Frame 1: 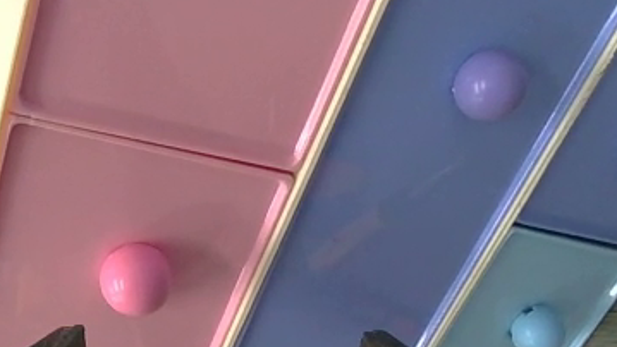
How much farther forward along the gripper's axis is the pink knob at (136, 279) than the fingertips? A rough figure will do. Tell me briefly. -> Roughly 1 inch.
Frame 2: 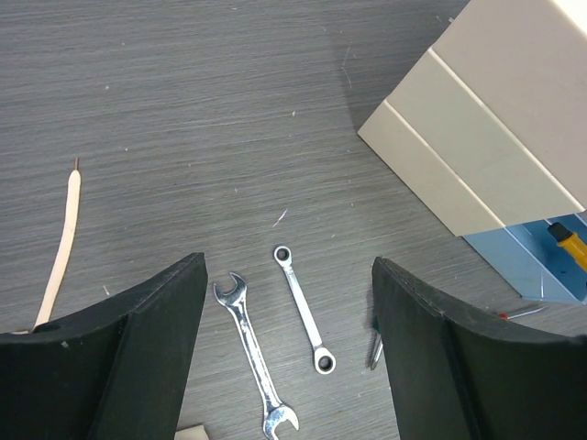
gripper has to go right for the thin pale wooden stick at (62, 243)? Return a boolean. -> False
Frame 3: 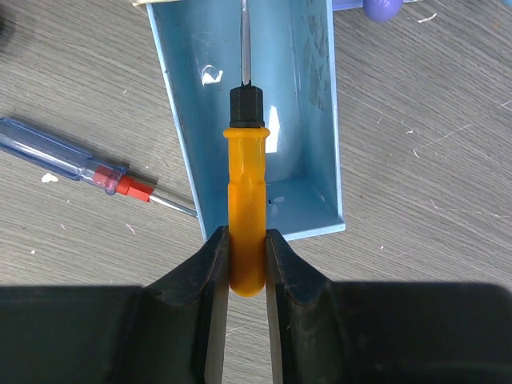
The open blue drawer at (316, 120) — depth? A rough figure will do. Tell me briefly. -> It's about 7 inches away.
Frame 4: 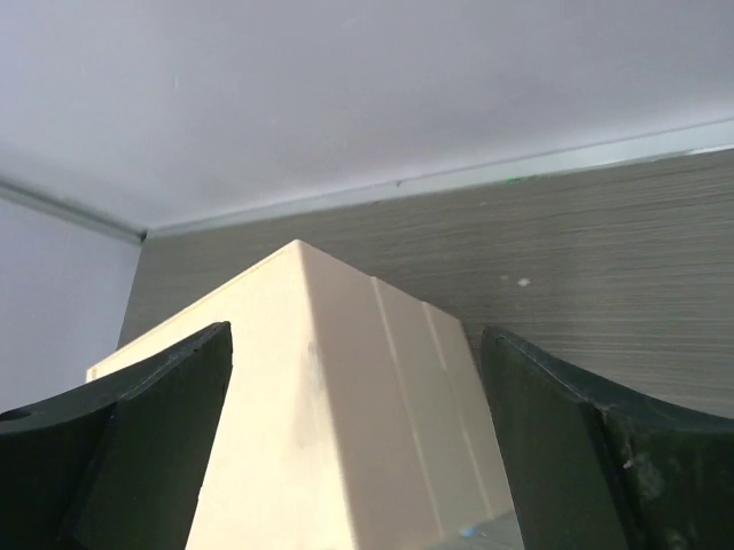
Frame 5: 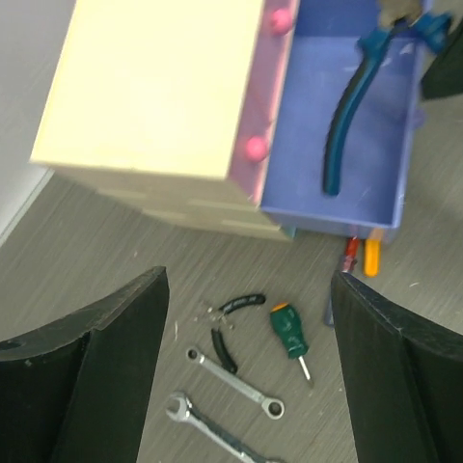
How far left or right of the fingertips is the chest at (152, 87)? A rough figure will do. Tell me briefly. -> 3 inches left.
